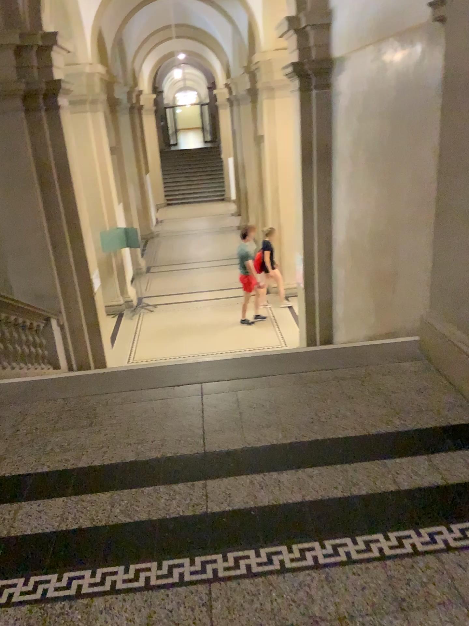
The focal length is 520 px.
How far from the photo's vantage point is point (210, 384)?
3.13 metres

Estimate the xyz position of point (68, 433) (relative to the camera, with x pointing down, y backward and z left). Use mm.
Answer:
(664, -2730, 866)

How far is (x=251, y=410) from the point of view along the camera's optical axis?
283 cm

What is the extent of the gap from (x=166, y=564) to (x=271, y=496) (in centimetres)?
51

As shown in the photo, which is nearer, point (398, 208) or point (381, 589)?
point (381, 589)

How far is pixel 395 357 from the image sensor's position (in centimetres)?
326

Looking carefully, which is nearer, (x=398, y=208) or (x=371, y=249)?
(x=398, y=208)

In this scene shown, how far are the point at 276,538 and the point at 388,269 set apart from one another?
10.4ft

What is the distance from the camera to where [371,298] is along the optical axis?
4.93m

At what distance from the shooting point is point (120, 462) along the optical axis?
2.47 meters

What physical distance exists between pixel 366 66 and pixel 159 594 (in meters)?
4.29

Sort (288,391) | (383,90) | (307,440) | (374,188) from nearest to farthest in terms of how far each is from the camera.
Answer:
1. (307,440)
2. (288,391)
3. (383,90)
4. (374,188)

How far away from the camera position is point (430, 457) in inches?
91.8

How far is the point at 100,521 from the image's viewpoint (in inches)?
83.7

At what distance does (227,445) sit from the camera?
2.55 meters

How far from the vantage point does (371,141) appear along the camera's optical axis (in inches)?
176

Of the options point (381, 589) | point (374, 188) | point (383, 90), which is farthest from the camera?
point (374, 188)

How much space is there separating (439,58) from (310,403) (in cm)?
261

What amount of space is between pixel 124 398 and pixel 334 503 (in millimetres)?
1439

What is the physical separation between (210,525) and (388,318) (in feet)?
10.5

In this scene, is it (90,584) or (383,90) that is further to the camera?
(383,90)

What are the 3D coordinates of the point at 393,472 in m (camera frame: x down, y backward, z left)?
(0.72, -2.26, -0.69)

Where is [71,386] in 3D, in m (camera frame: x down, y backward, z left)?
(0.49, -3.19, 1.00)
